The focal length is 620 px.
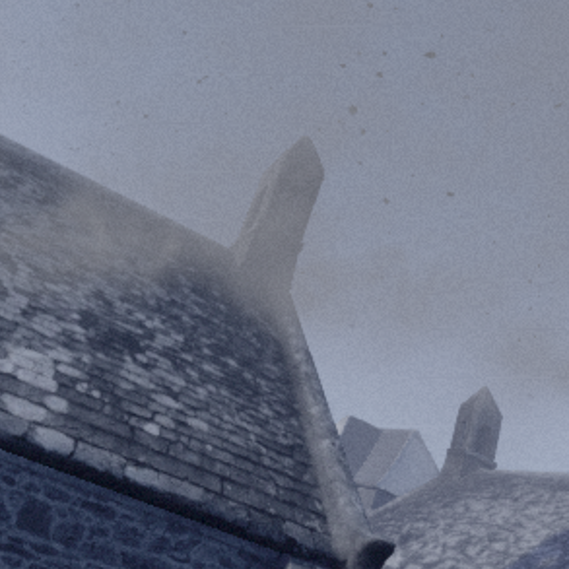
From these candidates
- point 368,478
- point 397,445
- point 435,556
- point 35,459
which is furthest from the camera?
point 397,445

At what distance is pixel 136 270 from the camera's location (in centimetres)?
1192

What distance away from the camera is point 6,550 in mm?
6607

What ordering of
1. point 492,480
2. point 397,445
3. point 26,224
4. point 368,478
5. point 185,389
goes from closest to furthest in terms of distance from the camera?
point 185,389 < point 26,224 < point 492,480 < point 368,478 < point 397,445

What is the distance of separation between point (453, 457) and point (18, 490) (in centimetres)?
2600

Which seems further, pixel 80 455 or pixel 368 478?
pixel 368 478

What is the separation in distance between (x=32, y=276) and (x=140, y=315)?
6.23 feet

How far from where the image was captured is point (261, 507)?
318 inches

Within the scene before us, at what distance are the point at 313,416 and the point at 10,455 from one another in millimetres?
5185

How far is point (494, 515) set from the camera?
23223 mm

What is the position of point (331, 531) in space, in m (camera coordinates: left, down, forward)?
(-0.61, 3.40, 8.42)

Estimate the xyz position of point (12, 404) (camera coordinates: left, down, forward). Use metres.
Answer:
(3.27, 1.46, 7.17)

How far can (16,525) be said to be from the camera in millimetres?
6709

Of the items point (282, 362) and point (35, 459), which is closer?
point (35, 459)

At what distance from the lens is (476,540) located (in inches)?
852

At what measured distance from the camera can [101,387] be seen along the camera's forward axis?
8.37 metres

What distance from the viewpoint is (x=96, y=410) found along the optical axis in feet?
25.9

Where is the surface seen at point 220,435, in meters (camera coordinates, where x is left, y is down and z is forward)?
(0.96, 2.24, 8.94)

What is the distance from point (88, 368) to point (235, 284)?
5846mm

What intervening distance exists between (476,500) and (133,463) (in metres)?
21.3

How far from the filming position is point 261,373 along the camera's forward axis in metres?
11.2

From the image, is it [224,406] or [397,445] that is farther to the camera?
[397,445]

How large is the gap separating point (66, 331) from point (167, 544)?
3490mm
